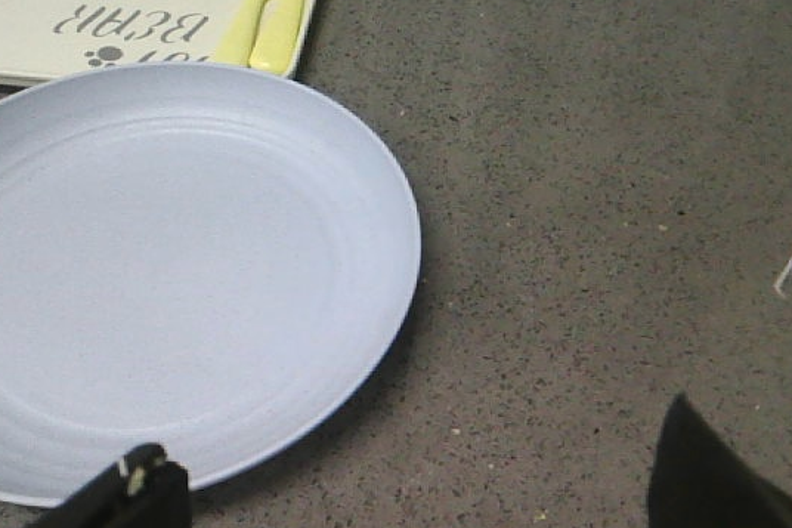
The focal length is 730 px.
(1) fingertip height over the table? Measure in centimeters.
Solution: 14.4
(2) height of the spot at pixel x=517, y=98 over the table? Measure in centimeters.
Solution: 0.0
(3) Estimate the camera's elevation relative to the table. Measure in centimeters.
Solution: 25.7
